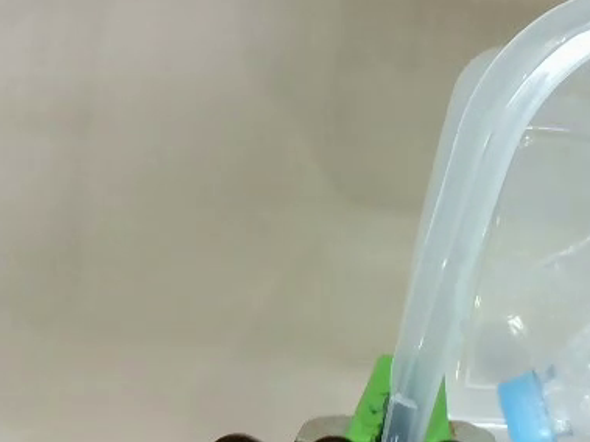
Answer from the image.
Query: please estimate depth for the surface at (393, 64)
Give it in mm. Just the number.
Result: 297
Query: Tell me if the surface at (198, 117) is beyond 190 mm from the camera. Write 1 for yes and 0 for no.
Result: 1
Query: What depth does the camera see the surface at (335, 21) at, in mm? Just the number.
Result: 283
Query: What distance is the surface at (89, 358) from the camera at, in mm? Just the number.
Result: 325
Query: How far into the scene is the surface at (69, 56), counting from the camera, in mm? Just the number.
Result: 263
